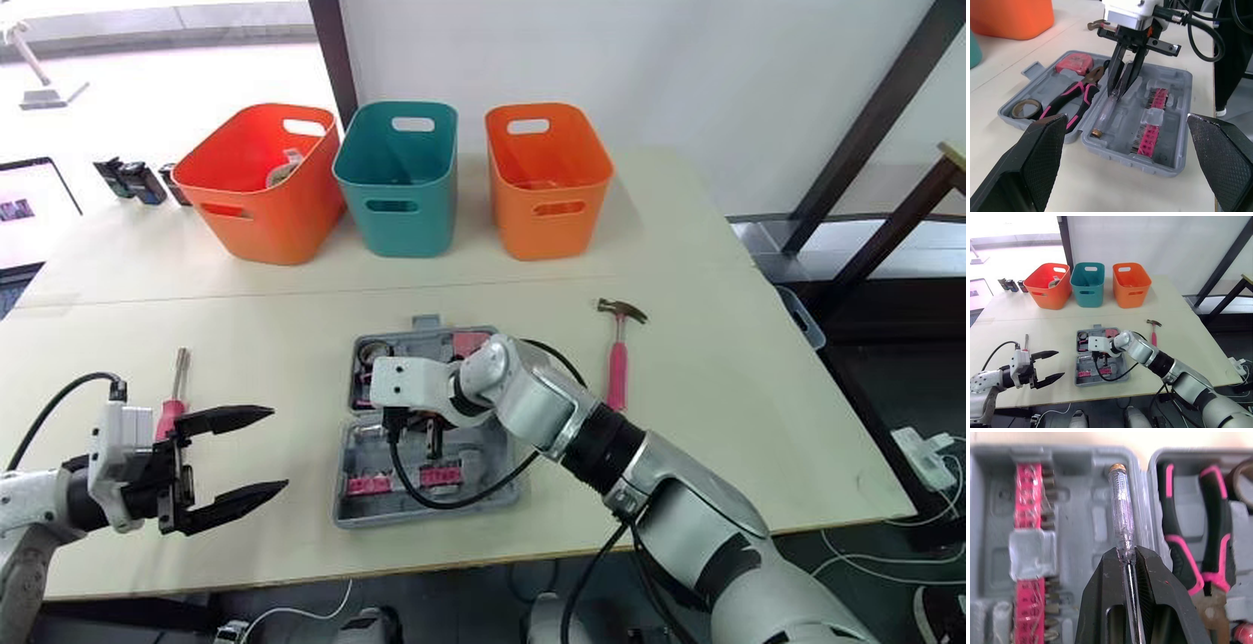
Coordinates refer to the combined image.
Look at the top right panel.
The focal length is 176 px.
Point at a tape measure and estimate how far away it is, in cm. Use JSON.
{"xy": [1074, 64], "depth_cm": 32.2}
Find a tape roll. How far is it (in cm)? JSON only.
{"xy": [1025, 108], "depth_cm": 25.6}
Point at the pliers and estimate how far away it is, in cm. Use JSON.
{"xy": [1087, 96], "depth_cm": 26.1}
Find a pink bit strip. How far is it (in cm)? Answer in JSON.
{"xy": [1151, 128], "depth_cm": 21.5}
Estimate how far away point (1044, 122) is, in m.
0.078
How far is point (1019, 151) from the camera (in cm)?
6.2
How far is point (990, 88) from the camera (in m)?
0.311
